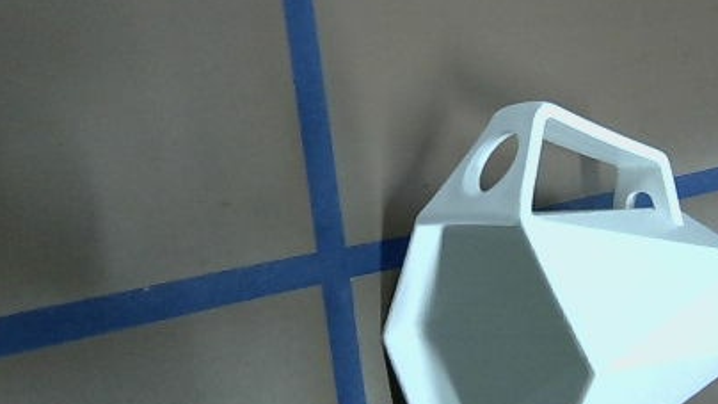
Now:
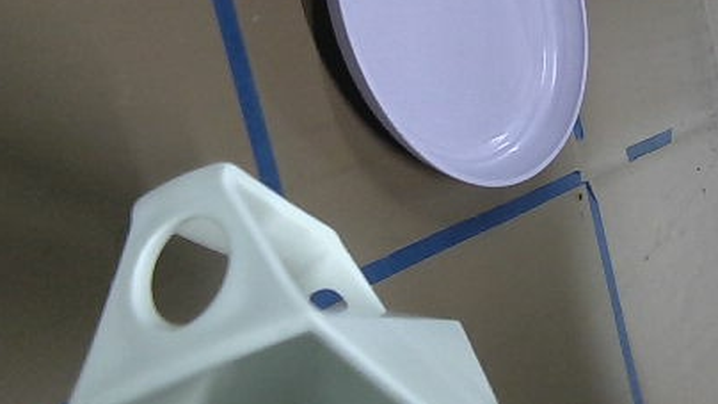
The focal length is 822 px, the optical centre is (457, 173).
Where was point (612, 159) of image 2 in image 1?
out of view
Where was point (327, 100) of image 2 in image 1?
out of view
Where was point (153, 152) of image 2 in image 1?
out of view
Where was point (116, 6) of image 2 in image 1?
out of view
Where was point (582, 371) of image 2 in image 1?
out of view
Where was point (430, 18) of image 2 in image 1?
out of view
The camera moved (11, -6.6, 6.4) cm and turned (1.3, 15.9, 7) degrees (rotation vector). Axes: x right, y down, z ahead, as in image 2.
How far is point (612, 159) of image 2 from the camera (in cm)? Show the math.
Same point in image 1: out of view, so can't triangulate
Depth: about 55.1 cm
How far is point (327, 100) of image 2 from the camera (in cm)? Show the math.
Same point in image 1: out of view, so can't triangulate
Depth: about 36.8 cm
